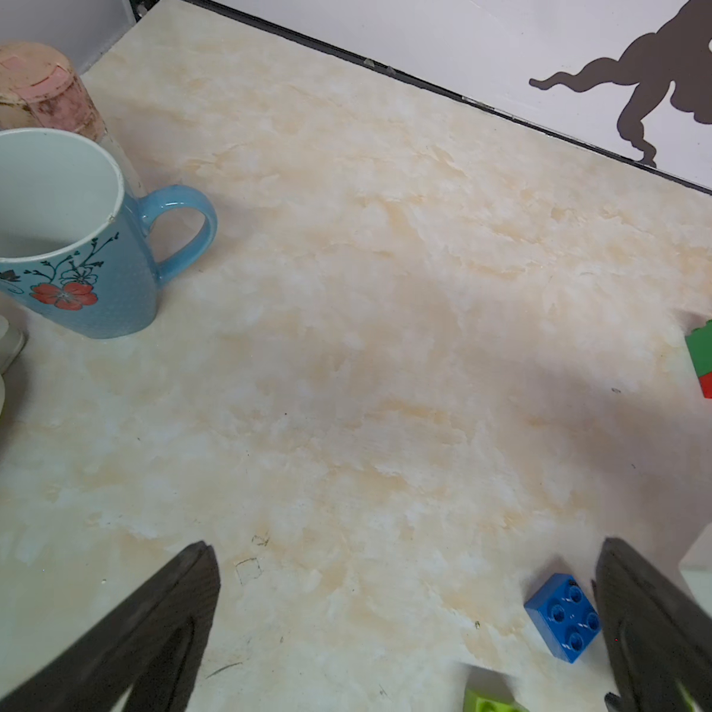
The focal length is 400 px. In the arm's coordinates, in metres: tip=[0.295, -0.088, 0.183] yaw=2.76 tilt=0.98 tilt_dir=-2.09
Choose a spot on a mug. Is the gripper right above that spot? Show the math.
Mug: pixel (73, 272)
Where the gripper would land: (344, 571)
Offset right in the picture: about -0.146 m
Offset up in the picture: about 0.120 m
Picture right, in the arm's axes = (cos(yaw), sin(yaw)) = (cos(2.76), sin(2.76)) = (-0.928, 0.372)
Picture up, in the arm's axes = (-sin(yaw), cos(yaw)) = (-0.372, -0.928)
Move = offset right * picture right + offset up * picture up = -0.146 * (-0.928, 0.372) + 0.120 * (-0.372, -0.928) = (0.091, -0.166) m
Goal = tip + move = (0.295, -0.088) + (0.091, -0.166) = (0.386, -0.254) m
Distance to move = sqrt(0.091^2 + (-0.166)^2) = 0.189 m
Lined up (within 0.02 m)? 0.189 >= 0.02, so no
